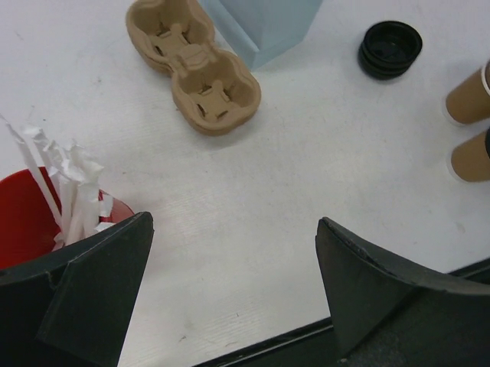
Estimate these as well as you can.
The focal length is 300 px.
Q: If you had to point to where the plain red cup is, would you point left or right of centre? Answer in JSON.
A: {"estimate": "left"}
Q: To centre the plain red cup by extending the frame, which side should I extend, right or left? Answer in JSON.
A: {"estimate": "left"}
